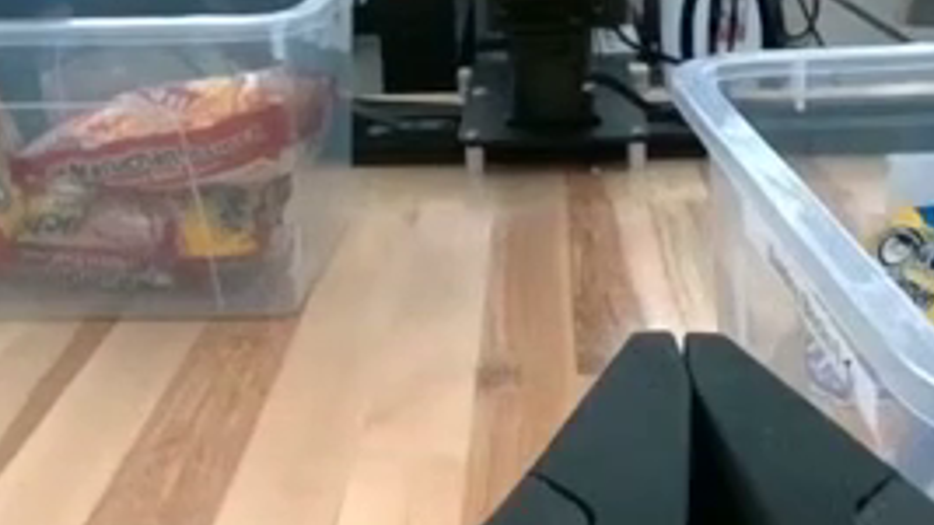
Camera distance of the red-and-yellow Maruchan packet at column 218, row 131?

Somewhere near 50.8 centimetres.

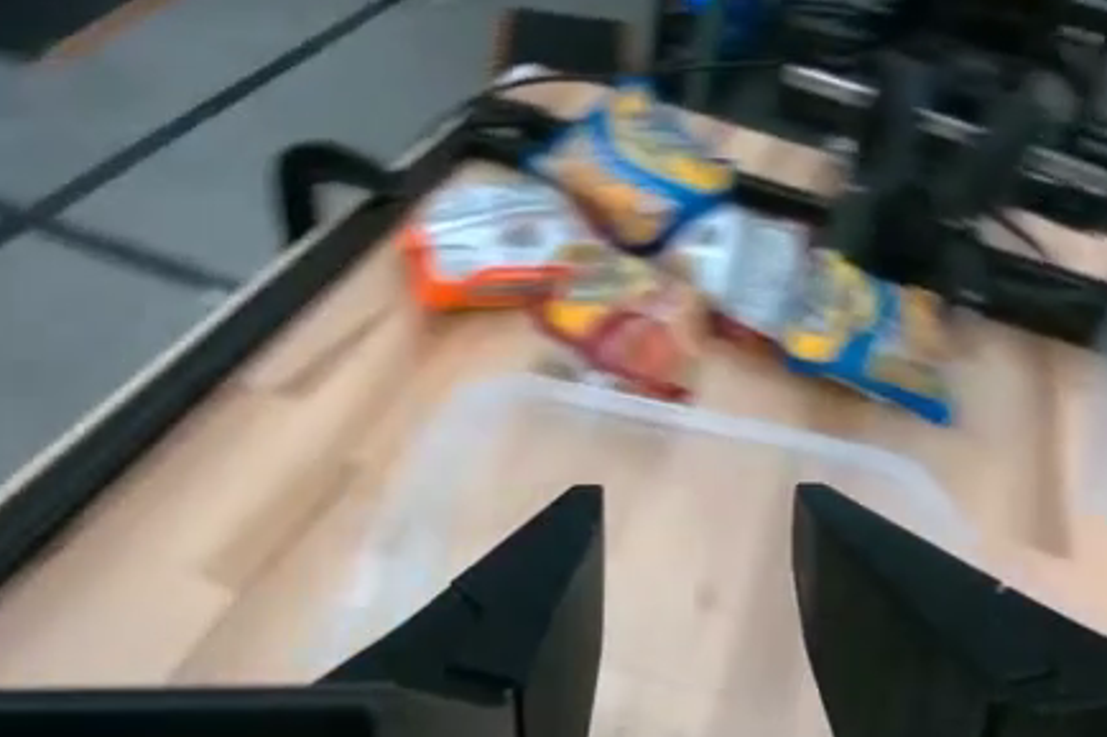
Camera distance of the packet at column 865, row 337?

Somewhere near 55.8 centimetres.

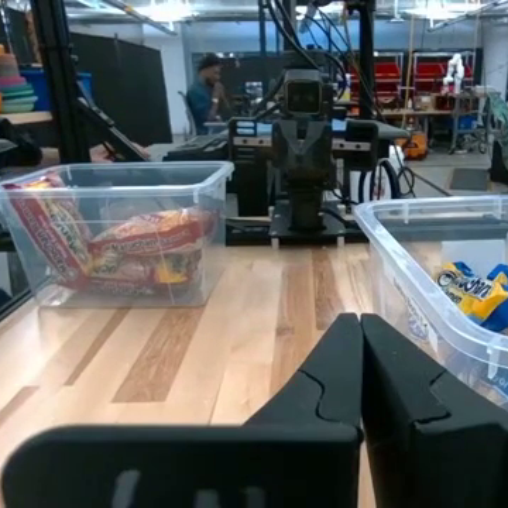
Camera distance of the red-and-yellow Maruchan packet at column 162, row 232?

Somewhere near 50.8 centimetres.

